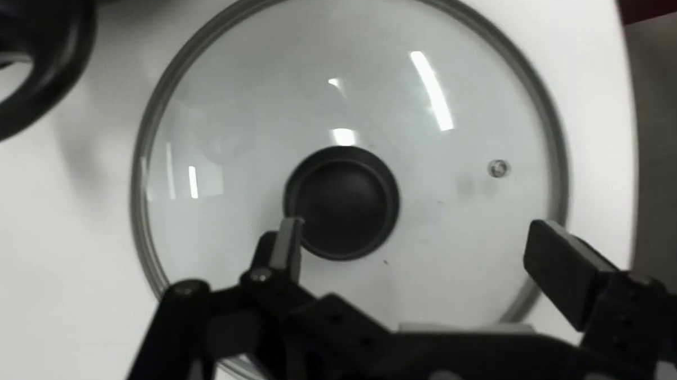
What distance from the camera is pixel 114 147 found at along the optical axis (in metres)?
0.244

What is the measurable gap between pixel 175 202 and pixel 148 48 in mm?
91

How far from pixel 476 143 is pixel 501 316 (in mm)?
100

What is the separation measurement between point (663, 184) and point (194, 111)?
1.116 m

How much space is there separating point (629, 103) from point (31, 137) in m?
0.344

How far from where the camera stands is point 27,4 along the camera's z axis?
13.5 cm

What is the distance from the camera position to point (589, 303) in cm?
12.7

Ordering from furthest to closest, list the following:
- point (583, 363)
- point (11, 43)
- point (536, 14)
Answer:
point (536, 14) → point (11, 43) → point (583, 363)

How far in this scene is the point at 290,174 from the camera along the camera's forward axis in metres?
0.237

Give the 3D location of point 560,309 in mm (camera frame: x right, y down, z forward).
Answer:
(74, 40, 139)

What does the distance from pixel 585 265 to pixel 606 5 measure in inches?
6.62

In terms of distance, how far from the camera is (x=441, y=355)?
0.086 metres

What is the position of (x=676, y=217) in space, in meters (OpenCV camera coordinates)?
(0.789, 0.063, 0.979)

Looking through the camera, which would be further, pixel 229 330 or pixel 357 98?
pixel 357 98

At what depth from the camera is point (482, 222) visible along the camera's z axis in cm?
23.6

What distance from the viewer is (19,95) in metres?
0.130

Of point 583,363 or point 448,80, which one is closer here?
point 583,363

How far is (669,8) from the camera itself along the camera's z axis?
775 millimetres

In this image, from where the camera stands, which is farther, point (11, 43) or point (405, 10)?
point (405, 10)

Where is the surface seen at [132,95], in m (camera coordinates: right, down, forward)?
(-0.121, -0.055, 0.240)

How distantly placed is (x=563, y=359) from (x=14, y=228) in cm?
29.6

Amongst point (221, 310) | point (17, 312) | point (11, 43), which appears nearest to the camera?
point (221, 310)

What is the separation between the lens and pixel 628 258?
237 mm
